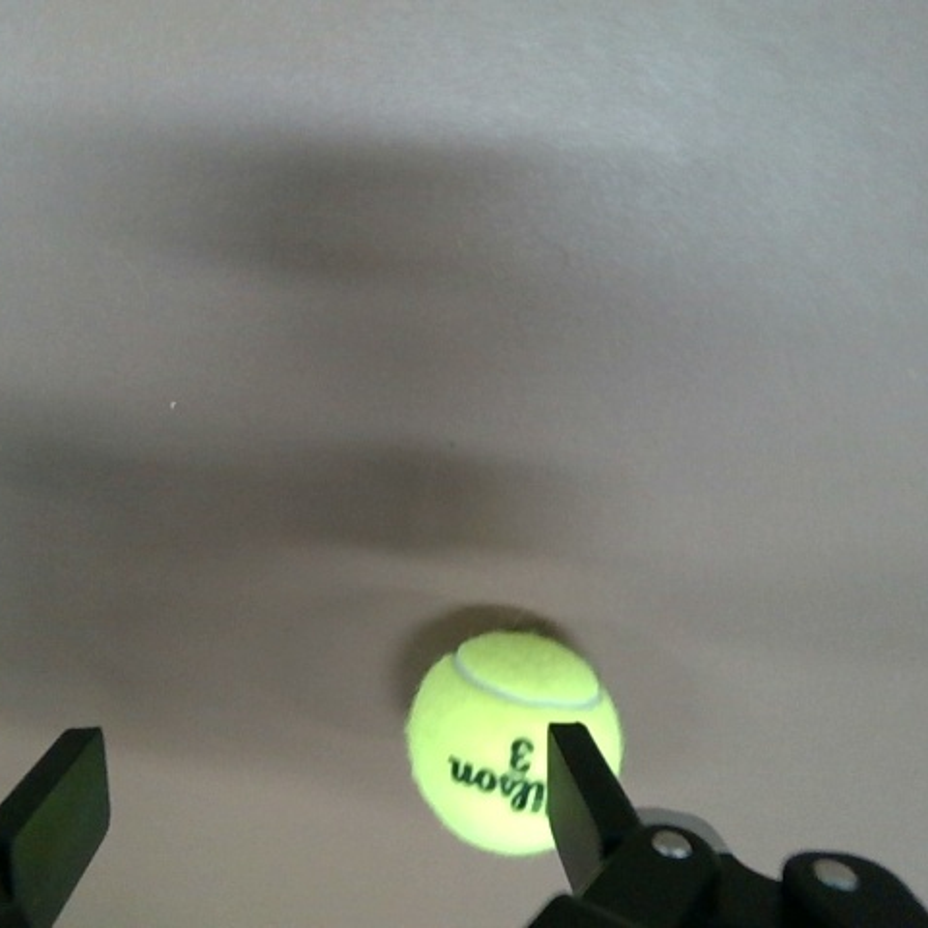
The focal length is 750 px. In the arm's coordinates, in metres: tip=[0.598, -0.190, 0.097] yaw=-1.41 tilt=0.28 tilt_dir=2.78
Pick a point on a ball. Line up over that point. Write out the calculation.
Ball: pixel (486, 704)
Spot straight below the gripper: (385, 536)
Error right in the image ≈ 0.036 m
Error up in the image ≈ -0.030 m
Image right, in the arm's axes = (cos(yaw), sin(yaw)) = (cos(-1.41), sin(-1.41)) = (0.160, -0.987)
Image up, in the arm's axes = (-sin(yaw), cos(yaw)) = (0.987, 0.160)
Move = error right × image right + error up × image up = 0.036 × (0.160, -0.987) + (-0.030) × (0.987, 0.160) = (-0.024, -0.040) m
New position = tip + move = (0.598, -0.190) + (-0.024, -0.040) = (0.574, -0.230) m
Distance to move = √((-0.024)² + (-0.040)²) = 0.047 m
Lined up already (within 0.02 m)? 0.047 ≥ 0.02, so no
